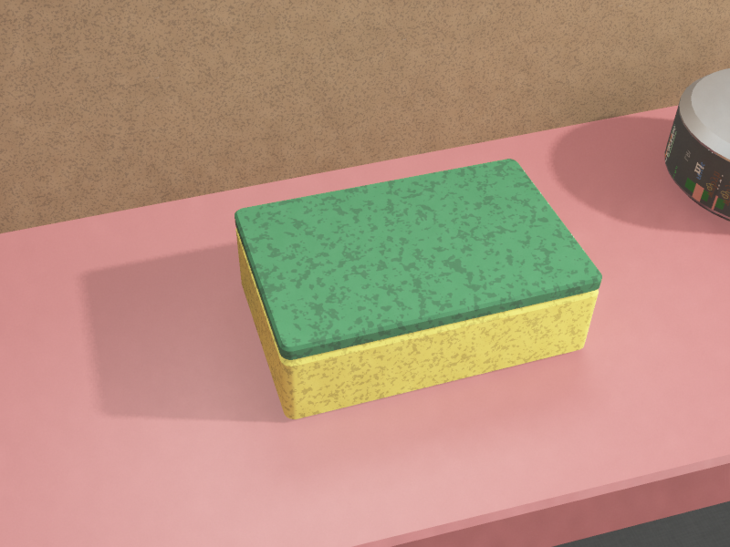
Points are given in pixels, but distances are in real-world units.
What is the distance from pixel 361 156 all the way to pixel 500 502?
18.3 centimetres

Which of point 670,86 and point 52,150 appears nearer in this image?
point 52,150

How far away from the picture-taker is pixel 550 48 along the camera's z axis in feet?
1.34

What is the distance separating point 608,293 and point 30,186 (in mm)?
235

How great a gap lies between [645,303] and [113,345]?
0.20 m

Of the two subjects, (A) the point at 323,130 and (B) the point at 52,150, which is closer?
(B) the point at 52,150

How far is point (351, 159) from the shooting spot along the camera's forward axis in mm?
413

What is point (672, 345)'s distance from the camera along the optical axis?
13.30 inches

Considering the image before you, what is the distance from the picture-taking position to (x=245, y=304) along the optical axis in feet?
1.15

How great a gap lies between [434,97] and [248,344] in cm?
14.6

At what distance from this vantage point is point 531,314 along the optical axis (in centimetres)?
31.0

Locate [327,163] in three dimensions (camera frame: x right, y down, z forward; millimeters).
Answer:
(-17, -49, 409)

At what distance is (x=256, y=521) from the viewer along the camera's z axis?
0.28 meters

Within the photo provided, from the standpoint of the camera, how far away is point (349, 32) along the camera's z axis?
36.9cm

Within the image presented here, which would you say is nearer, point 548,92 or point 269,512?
point 269,512

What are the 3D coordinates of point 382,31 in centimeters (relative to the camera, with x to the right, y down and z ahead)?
(0.7, -9.9, 37.4)

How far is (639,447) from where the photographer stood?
11.96 inches
